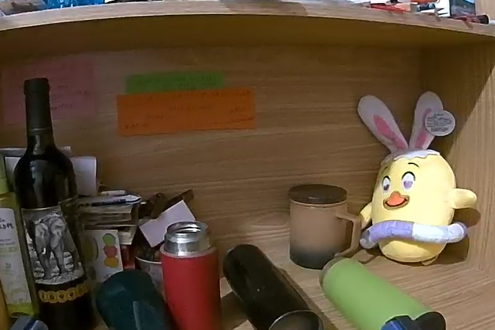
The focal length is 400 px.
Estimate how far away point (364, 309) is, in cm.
38.9
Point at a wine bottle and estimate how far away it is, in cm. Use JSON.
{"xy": [45, 182], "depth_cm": 38.2}
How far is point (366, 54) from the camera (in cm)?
59.4
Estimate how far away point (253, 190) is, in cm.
62.3
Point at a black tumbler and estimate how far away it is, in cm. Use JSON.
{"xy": [288, 327], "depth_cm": 37.0}
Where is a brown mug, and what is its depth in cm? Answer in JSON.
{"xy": [320, 217], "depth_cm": 55.5}
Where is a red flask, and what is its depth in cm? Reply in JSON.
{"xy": [188, 254], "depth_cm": 39.0}
